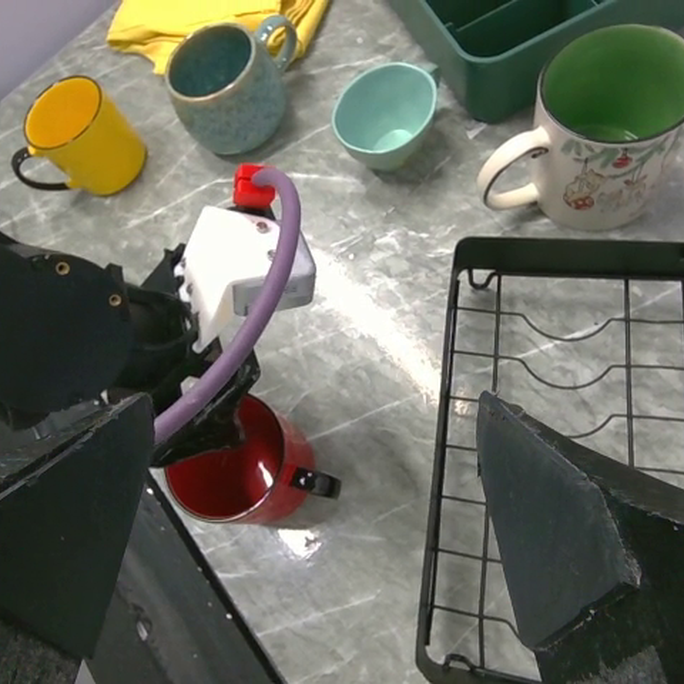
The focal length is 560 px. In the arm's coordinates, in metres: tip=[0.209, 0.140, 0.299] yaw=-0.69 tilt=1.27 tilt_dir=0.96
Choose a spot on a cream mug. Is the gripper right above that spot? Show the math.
Cream mug: pixel (613, 128)
Going straight down, the gripper lands at: (429, 506)
Offset right in the image ≈ 0.168 m
Offset up in the image ≈ 0.288 m
Image right, in the arm's axes = (cos(yaw), sin(yaw)) = (cos(-0.69), sin(-0.69)) = (0.771, -0.637)
Image up, in the arm's axes = (-sin(yaw), cos(yaw)) = (0.637, 0.771)
Move = offset right * image right + offset up * image up = 0.168 * (0.771, -0.637) + 0.288 * (0.637, 0.771) = (0.313, 0.115) m
Target = tip + move = (0.209, 0.140) + (0.313, 0.115) = (0.522, 0.255) m
Distance to move = sqrt(0.313^2 + 0.115^2) = 0.333 m
Lined up (within 0.02 m)? 0.333 >= 0.02, so no
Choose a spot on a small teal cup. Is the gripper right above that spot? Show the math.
Small teal cup: pixel (385, 114)
Going straight down, the gripper lands at: (429, 506)
Offset right in the image ≈ -0.017 m
Offset up in the image ≈ 0.346 m
Image right, in the arm's axes = (cos(yaw), sin(yaw)) = (cos(-0.69), sin(-0.69)) = (0.771, -0.637)
Image up, in the arm's axes = (-sin(yaw), cos(yaw)) = (0.637, 0.771)
Move = offset right * image right + offset up * image up = -0.017 * (0.771, -0.637) + 0.346 * (0.637, 0.771) = (0.207, 0.278) m
Target = tip + move = (0.209, 0.140) + (0.207, 0.278) = (0.416, 0.418) m
Distance to move = sqrt(0.207^2 + 0.278^2) = 0.347 m
Lined up (within 0.02 m)? 0.347 >= 0.02, so no
